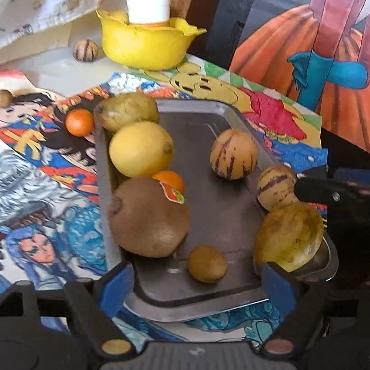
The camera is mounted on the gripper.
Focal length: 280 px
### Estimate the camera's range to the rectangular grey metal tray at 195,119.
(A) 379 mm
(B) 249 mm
(A)

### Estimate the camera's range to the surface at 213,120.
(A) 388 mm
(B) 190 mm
(A)

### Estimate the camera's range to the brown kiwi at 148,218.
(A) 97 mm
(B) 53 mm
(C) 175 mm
(C)

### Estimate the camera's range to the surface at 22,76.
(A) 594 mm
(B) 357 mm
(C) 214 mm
(B)

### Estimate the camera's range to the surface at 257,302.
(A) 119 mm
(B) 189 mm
(B)

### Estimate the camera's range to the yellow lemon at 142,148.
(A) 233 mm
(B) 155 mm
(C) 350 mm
(A)

